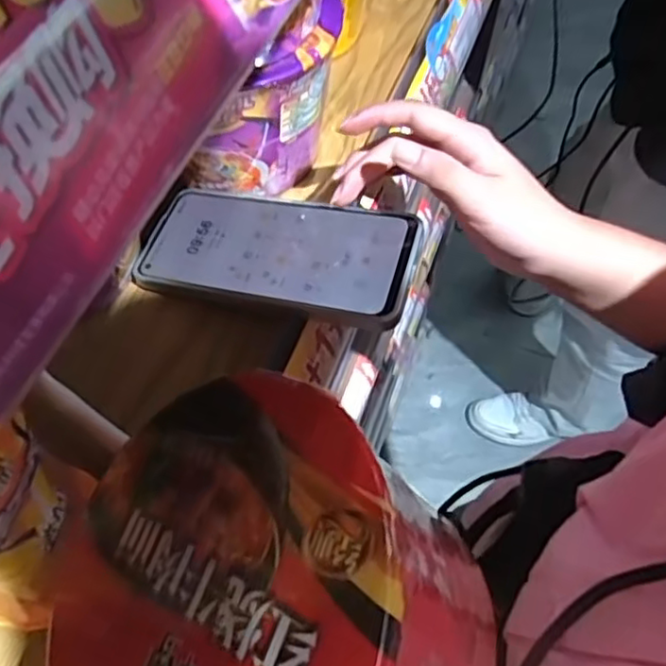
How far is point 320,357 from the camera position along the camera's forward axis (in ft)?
1.239

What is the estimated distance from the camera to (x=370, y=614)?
6.79 inches

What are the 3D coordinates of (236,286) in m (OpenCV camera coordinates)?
(-0.054, -0.026, 0.359)

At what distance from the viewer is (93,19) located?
0.093 metres

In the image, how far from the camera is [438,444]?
1416mm

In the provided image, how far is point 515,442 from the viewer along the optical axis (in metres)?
1.409

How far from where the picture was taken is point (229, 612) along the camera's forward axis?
7.77 inches

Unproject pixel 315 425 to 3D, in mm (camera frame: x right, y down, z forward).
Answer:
(-6, 28, 206)

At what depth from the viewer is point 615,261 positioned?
1.166 ft

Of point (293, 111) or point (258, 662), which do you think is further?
point (293, 111)

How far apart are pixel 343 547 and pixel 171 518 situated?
0.071 metres

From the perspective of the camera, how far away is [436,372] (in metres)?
1.507

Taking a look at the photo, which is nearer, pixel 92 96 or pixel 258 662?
pixel 92 96

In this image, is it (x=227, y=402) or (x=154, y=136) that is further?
(x=227, y=402)

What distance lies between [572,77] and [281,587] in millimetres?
2001

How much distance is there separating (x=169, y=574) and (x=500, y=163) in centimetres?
24.9

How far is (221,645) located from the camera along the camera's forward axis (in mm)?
194

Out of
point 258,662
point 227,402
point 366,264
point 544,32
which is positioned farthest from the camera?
point 544,32

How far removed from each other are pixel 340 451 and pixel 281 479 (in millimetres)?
23

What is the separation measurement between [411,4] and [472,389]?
1.061 metres

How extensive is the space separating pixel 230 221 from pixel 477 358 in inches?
46.16

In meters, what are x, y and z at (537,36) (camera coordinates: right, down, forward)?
(0.573, -0.833, 1.770)

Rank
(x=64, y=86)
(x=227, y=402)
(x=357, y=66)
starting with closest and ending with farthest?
1. (x=64, y=86)
2. (x=227, y=402)
3. (x=357, y=66)
